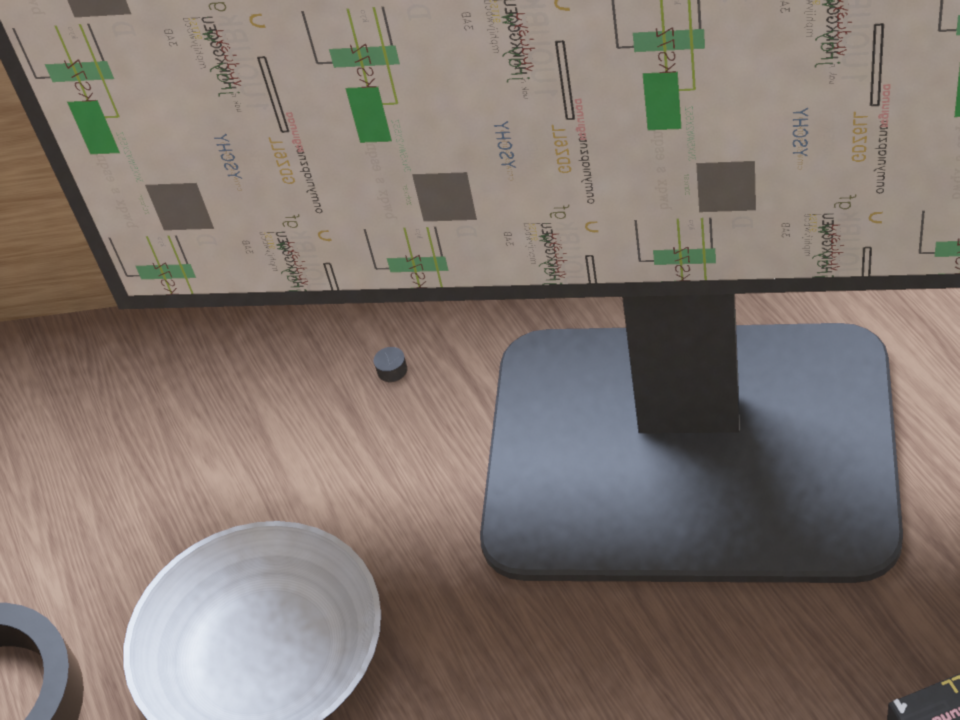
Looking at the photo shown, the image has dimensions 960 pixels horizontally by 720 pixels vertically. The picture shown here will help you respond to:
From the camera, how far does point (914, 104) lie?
0.674 metres

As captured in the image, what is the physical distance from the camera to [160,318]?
1.009 meters

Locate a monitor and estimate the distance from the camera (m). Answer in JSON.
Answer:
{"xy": [552, 202], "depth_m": 0.739}

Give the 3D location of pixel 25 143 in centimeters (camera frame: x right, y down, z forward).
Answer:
(-26.0, -12.4, 91.7)

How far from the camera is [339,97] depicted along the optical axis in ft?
2.305

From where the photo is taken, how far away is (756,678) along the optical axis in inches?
31.04

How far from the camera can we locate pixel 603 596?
0.831 metres

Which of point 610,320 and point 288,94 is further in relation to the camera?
point 610,320

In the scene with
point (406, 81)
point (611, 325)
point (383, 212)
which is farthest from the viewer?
point (611, 325)

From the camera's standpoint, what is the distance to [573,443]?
2.905 feet

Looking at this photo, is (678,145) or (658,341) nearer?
(678,145)

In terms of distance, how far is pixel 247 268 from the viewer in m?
0.795

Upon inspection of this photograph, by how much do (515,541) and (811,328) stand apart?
0.215 m

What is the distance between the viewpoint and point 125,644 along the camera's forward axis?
826mm

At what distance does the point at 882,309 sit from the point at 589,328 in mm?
170

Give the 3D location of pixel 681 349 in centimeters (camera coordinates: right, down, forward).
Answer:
(10.4, -0.5, 82.5)

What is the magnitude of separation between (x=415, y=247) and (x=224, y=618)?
23.3 centimetres

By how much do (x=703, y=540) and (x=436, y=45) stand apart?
307 mm
